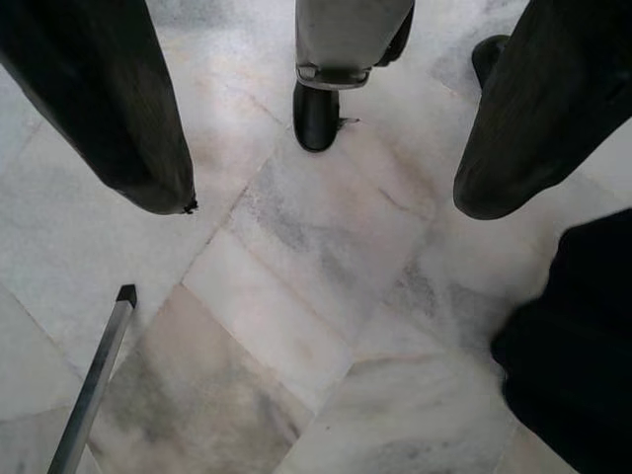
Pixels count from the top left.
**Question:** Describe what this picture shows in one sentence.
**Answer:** Dark gripper fingers and a grey and black part hang over a veined, pale marble-like tiled floor, with a thin metal bar at the lower left and a dark shape at the right.

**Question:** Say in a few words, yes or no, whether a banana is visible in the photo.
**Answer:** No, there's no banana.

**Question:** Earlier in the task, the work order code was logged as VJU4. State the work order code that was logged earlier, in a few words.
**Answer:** VJU4

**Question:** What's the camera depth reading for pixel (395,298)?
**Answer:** 62 cm

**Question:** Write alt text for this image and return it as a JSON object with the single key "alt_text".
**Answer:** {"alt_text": "View past dark gripper parts down to a pale marble-like floor with a slim metal bar lying at the lower left."}

